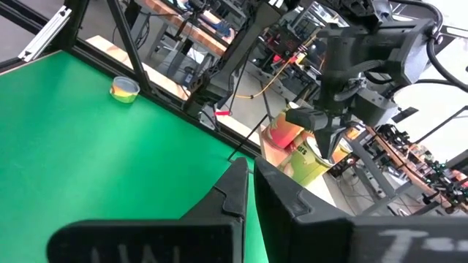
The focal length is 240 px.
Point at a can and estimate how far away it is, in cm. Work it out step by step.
Pixel: (281, 131)
Opposite edges: (276, 117), (296, 135)
Apparent span = √((296 − 276)² + (135 − 117)²) = 27 px
True span ≈ 6.1 cm
Depth = focal length × true span ÷ apparent span = 240 × 6.1 ÷ 27 = 54.2 cm
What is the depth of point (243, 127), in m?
0.882
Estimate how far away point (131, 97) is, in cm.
59.2
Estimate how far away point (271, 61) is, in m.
4.295
